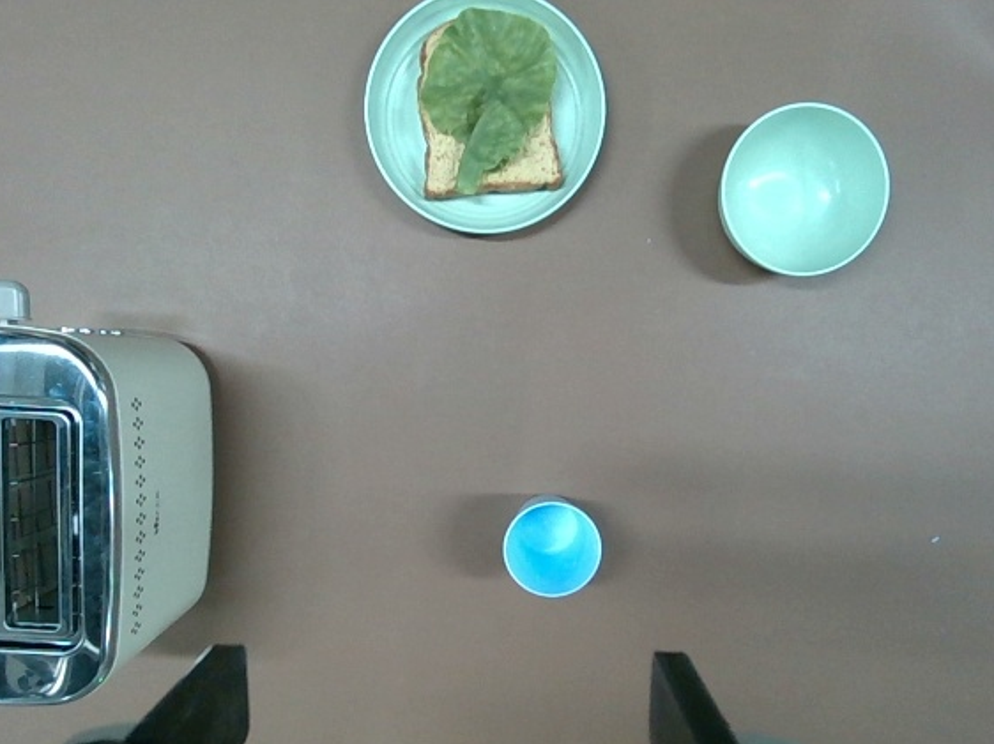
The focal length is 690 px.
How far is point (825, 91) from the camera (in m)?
0.586
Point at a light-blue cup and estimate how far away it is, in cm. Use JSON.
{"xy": [552, 545], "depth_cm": 61.0}
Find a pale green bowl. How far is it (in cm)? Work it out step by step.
Location: (803, 182)
Endpoints: (804, 103), (804, 274)
Span in the image = 274 − 103 = 171 px
Real span ≈ 13.6 cm
Distance = focal length × real span / span in the image = 690 × 13.6 / 171 = 54.9 cm
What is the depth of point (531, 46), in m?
0.557
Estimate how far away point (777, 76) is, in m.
0.585
